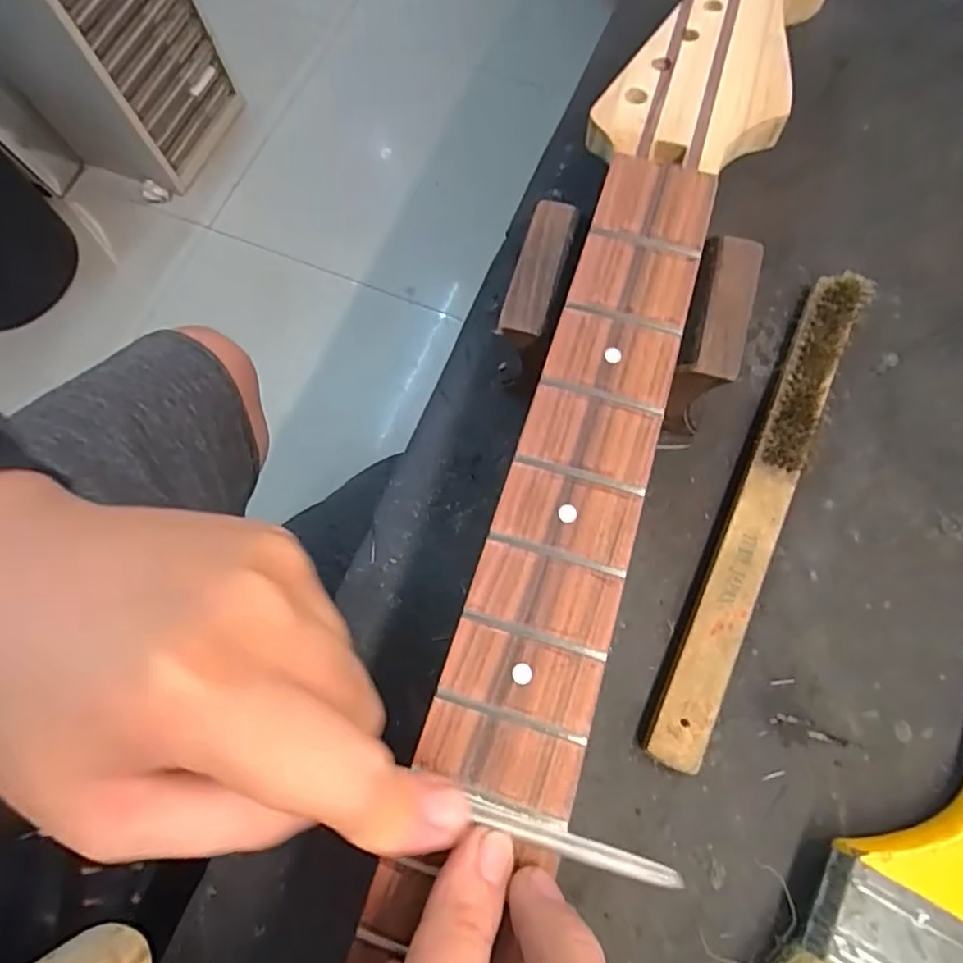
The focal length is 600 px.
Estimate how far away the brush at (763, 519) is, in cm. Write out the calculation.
Edges: (844, 272), (663, 765)
Physical span across the line of sight: about 22.7 cm
Span in the image = sqrt((844 - 663)^2 + (765 - 272)^2) = 525 px
Distance from the camera = focal length * physical span / span in the image = 600 * 22.7 / 525 = 25.9 cm
